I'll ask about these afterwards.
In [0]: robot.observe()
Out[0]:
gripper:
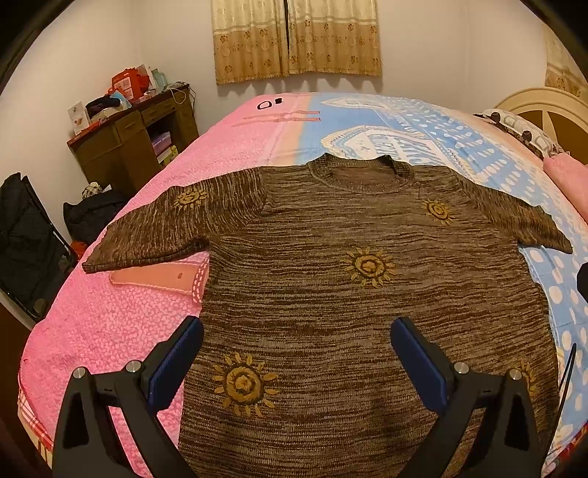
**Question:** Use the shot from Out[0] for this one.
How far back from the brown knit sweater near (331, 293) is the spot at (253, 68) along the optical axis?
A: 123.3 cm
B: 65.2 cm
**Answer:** A

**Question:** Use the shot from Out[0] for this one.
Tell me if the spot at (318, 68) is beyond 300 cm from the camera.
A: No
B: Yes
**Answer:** A

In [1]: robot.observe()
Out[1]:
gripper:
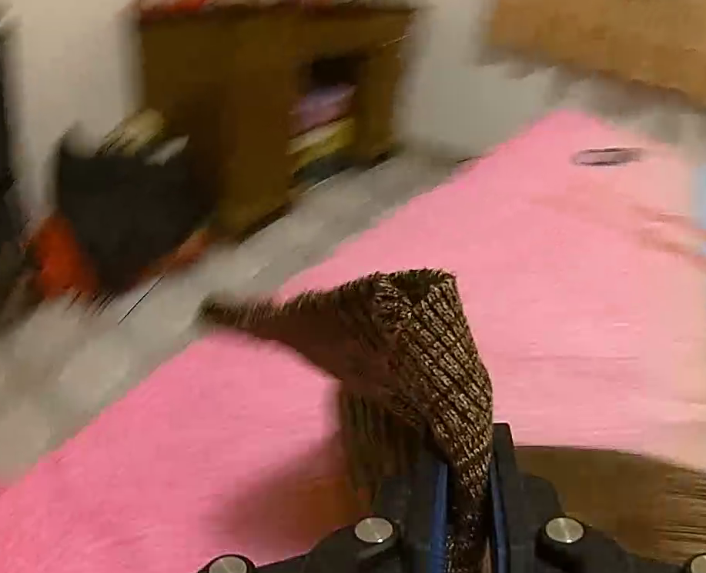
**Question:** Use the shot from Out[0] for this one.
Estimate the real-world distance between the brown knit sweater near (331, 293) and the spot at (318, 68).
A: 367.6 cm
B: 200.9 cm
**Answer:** B

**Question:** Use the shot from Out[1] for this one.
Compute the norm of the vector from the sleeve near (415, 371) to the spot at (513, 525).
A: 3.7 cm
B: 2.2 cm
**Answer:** A

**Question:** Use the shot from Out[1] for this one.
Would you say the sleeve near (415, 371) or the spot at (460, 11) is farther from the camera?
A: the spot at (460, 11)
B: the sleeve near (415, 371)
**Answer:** A

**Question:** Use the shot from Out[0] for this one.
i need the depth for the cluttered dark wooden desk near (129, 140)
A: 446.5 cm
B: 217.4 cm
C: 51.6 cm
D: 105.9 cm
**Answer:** D

